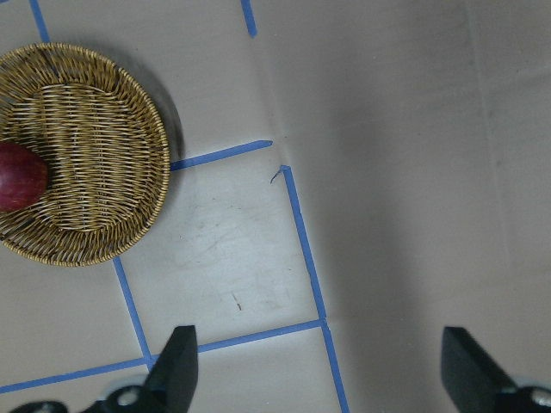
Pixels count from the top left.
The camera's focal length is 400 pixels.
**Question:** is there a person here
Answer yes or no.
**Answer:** No.

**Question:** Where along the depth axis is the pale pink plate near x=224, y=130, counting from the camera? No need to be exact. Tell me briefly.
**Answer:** The camera can't see the pale pink plate from here.

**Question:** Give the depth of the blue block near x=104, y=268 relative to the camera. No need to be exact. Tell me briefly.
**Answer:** The camera can't see the blue block from here.

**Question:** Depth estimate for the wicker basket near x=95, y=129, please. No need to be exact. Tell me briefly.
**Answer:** The wicker basket near x=95, y=129 appears at a camera distance of 47 cm.

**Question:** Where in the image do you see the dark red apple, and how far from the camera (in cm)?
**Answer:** x=16, y=176, 43 cm

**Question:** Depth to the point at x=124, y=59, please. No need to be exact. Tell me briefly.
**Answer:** The point at x=124, y=59 sits 46 cm from the camera.

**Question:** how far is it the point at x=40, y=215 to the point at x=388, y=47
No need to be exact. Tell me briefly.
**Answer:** Straight-line distance, the point at x=40, y=215 to the point at x=388, y=47: 46 cm.

